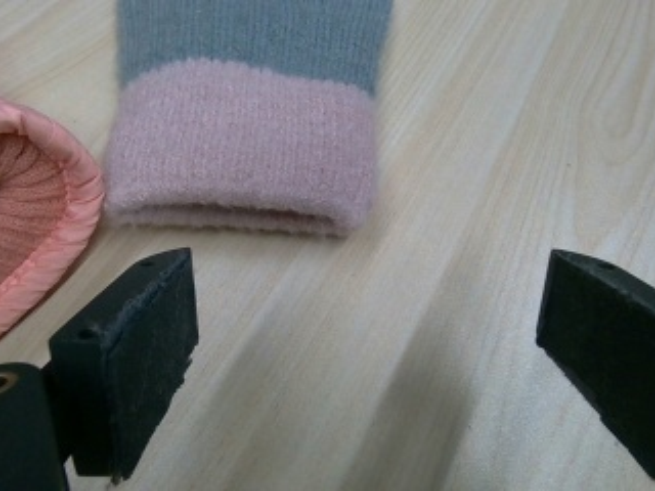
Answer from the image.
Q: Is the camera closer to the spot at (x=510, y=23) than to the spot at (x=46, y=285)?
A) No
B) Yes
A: A) No
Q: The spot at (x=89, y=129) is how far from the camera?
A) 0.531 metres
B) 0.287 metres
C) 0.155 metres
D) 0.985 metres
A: C) 0.155 metres
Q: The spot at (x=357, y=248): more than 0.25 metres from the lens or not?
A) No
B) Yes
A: A) No
